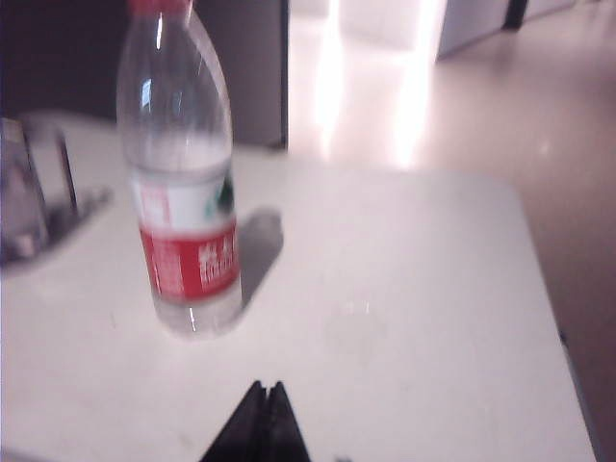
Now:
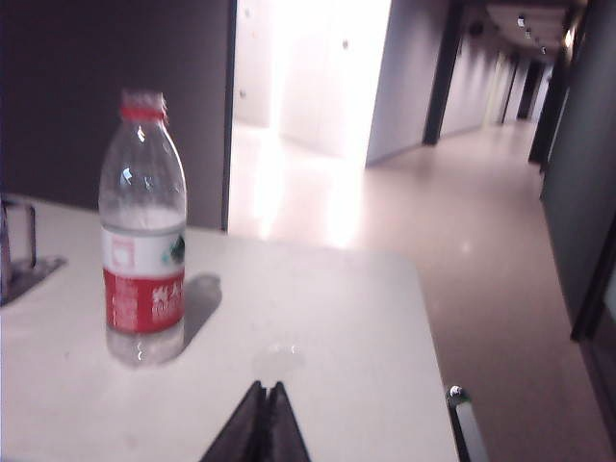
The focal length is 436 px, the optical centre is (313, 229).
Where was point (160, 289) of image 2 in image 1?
[206, 248]
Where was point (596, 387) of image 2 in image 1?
out of view
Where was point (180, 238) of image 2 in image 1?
[226, 182]
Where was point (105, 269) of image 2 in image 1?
[140, 223]
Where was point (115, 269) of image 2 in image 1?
[149, 228]
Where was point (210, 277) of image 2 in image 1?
[269, 216]
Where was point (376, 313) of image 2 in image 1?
[473, 258]
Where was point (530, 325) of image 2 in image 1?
out of view
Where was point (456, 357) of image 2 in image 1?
hidden
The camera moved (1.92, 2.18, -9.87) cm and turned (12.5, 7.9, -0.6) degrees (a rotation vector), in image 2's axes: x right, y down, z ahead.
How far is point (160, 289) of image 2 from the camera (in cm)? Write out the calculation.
Match in image 1: (206, 248)
Lens distortion: small
Without the rotation = (206, 248) rotated by (-12.5, -7.9, 0.6) degrees = (134, 348)
Disparity in y = 348 - 289 = 59 px
Pixels from centre = 348 - 229 = 119 px
Depth = (focal length * move down - pixels from centre * move ahead) / disparity = (436 * 2.18 - 119 * (-9.87)) / 59 = (950.48 - (-1174.53)) / 59 = 2125.01 / 59 = 36.0 cm
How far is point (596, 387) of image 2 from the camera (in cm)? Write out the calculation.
Match in image 1: out of view, so can't triangulate
Depth by eye ≈ 171.9 cm
